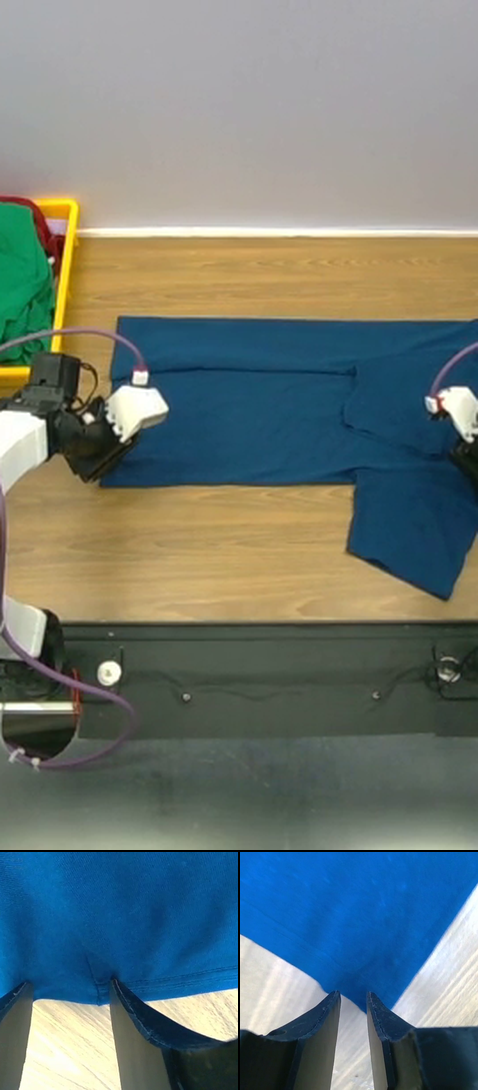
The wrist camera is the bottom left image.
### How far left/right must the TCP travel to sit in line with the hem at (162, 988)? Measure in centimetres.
5 cm to the right

